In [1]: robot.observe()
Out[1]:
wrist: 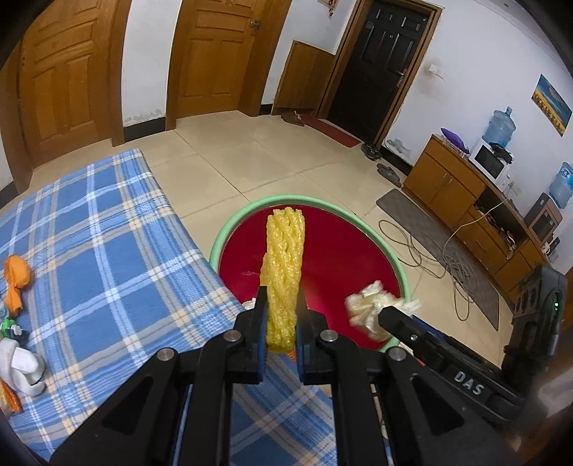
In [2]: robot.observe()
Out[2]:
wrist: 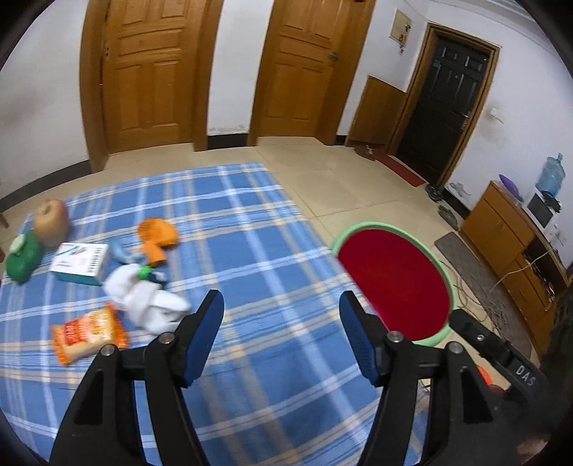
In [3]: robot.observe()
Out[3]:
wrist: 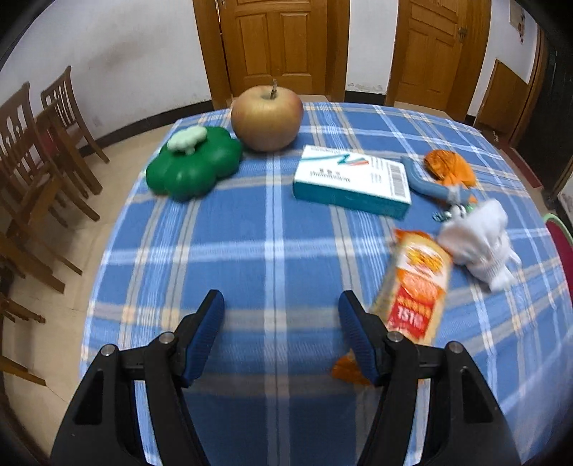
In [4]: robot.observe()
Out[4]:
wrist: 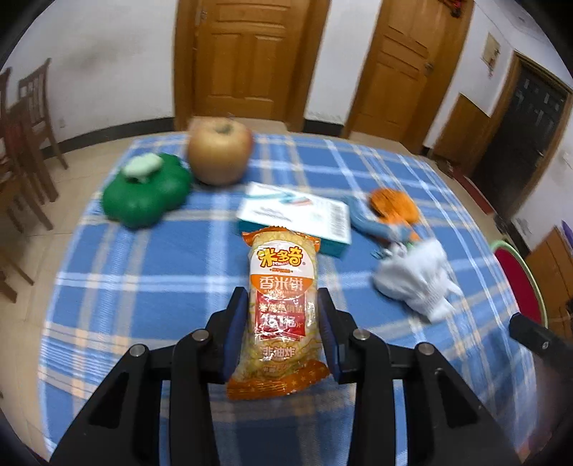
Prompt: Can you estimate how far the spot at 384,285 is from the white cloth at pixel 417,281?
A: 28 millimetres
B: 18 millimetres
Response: A

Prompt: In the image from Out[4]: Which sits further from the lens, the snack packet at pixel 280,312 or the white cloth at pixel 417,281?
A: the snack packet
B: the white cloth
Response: B

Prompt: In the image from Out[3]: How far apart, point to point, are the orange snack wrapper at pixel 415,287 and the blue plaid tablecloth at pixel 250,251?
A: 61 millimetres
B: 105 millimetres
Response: B

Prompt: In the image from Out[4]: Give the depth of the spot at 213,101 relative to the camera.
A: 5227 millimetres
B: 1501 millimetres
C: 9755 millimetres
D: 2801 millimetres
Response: B

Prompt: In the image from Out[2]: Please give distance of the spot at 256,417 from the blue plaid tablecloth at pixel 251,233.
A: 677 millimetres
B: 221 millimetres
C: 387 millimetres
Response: B

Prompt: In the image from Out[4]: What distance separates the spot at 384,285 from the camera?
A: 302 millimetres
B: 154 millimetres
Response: B

